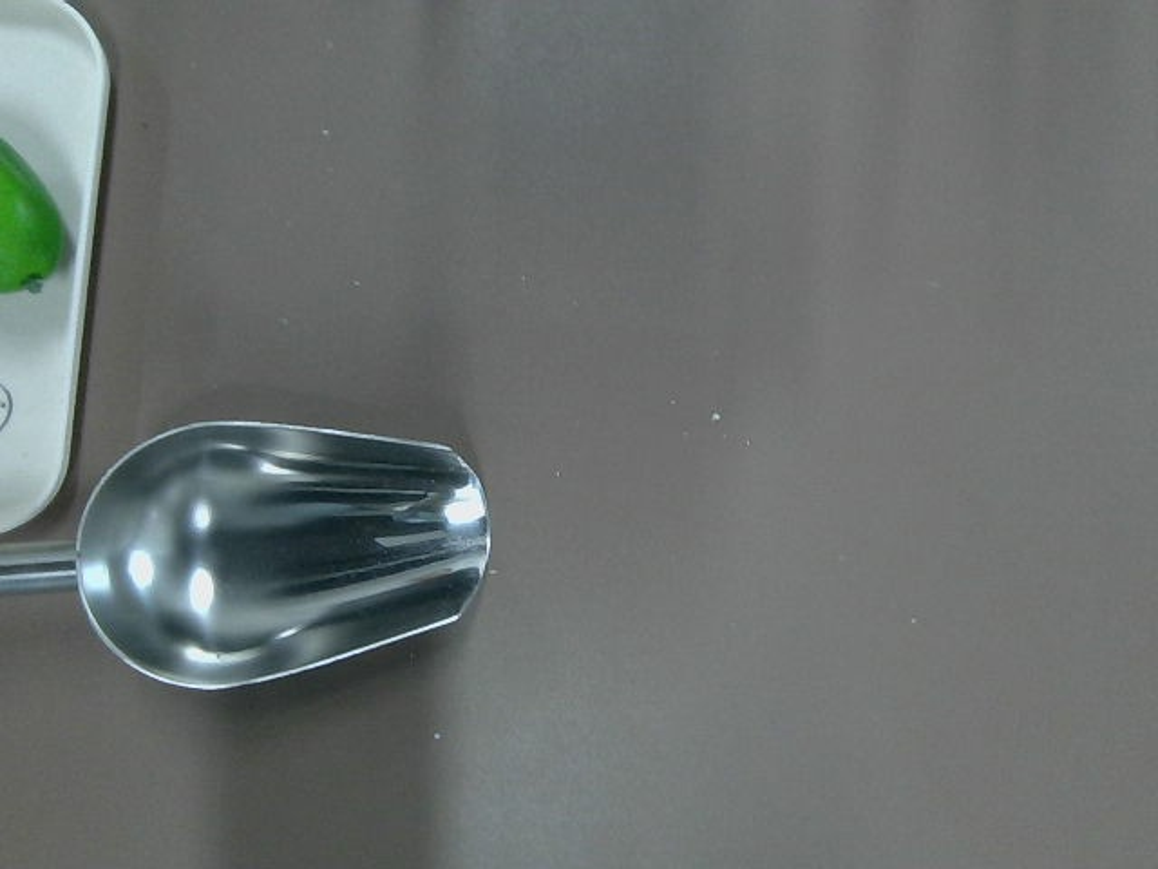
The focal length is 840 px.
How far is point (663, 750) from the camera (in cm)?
35.4
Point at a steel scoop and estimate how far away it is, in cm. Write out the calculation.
Position in the image: (246, 553)
Edges: (244, 422), (244, 683)
Size in pixels = 683 - 422 = 261 px
Actual size ≈ 10.0 cm
Distance from the camera = focal length · actual size / size in pixels = 840 · 10.0 / 261 = 32.2 cm
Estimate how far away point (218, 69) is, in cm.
35.1
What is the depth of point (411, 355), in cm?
35.2
